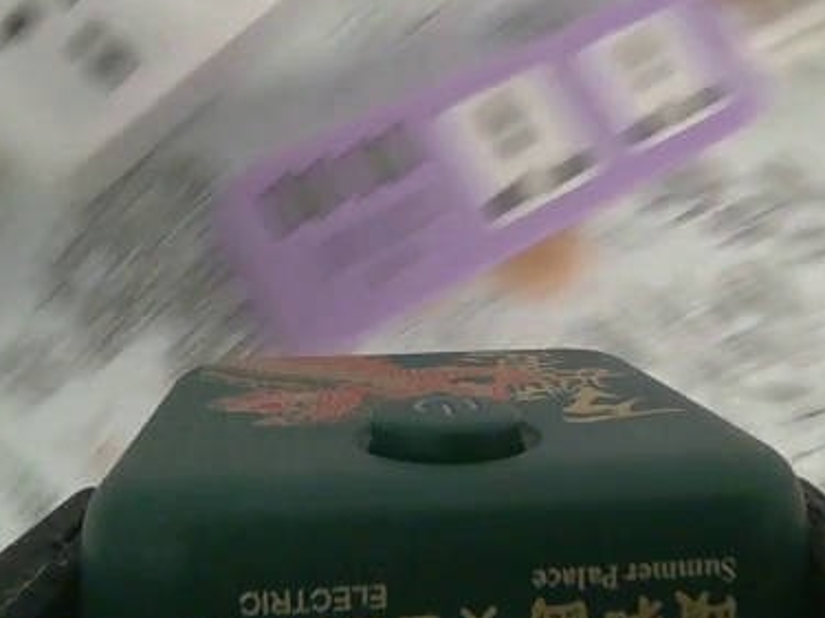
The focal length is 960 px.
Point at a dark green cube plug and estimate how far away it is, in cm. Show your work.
Location: (443, 546)
Edges: (82, 535), (808, 535)
Apparent span = 808 - 82 = 726 px
Physical span ~ 5.3 cm
Distance from the camera = focal length * physical span / apparent span = 960 * 5.3 / 726 = 7.0 cm
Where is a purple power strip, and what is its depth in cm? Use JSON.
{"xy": [491, 161], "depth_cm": 24.7}
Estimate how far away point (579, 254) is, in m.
0.28
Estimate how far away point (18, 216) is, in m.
0.24
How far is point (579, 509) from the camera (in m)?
0.07
